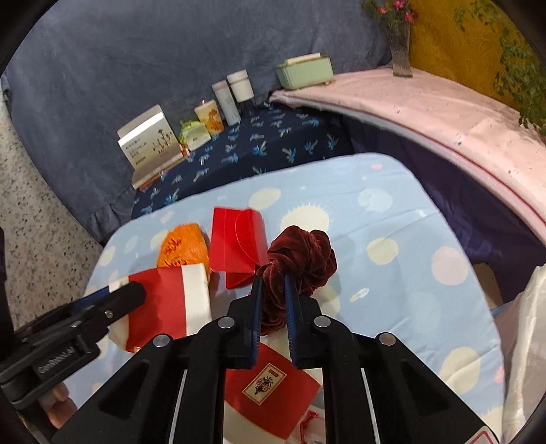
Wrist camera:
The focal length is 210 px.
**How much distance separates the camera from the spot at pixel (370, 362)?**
6.1 centimeters

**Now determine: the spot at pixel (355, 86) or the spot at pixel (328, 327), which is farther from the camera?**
The spot at pixel (355, 86)

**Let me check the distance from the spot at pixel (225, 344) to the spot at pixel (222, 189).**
33.1 centimeters

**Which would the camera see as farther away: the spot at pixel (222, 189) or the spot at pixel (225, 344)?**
The spot at pixel (222, 189)

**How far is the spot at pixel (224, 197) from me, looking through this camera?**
34.9 centimeters

